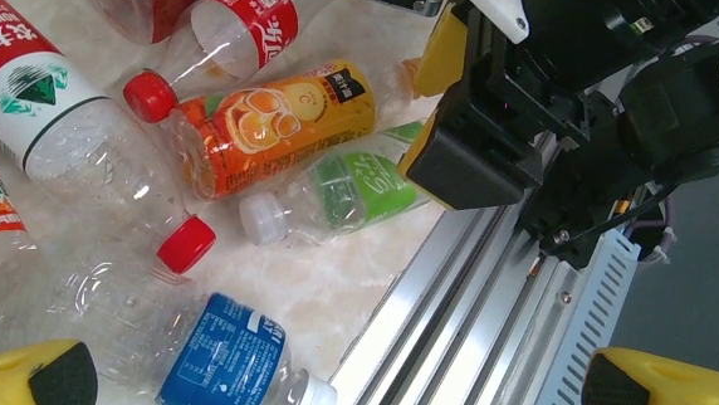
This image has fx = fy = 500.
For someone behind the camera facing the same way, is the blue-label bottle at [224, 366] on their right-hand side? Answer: No
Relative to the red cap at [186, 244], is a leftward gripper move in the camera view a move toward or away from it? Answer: Toward
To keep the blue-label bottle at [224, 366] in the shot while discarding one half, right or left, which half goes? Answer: Right
